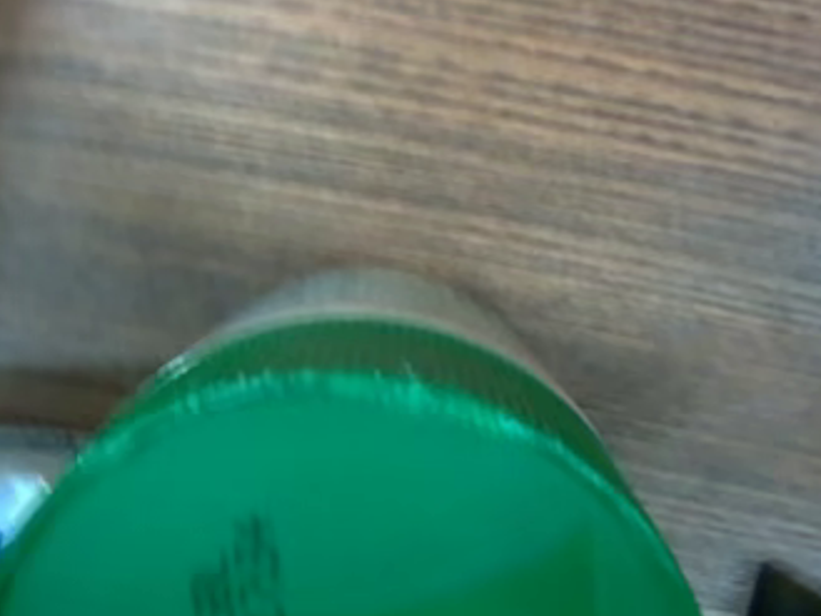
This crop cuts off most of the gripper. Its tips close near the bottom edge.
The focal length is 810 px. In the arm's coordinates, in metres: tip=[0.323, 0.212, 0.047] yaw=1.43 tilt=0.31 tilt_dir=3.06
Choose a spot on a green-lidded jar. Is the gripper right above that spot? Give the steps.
Green-lidded jar: at (328, 529)
Spot straight below the gripper: (364, 600)
Offset right in the picture ≈ -0.003 m
Offset up in the picture ≈ 0.020 m
Picture right, in the arm's axes = (cos(yaw), sin(yaw)) = (cos(1.43), sin(1.43)) = (0.140, 0.990)
Picture up, in the arm's axes = (-sin(yaw), cos(yaw)) = (-0.990, 0.140)
Move = offset right × picture right + offset up × picture up = -0.003 × (0.140, 0.990) + 0.020 × (-0.990, 0.140) = (-0.020, 0.000) m
Target = tip + move = (0.323, 0.212) + (-0.020, 0.000) = (0.303, 0.212) m
Length of the move = √((-0.020)² + 0.000²) = 0.02000 m
Lined up (within 0.02 m)? 0.02000 ≥ 0.02, so no
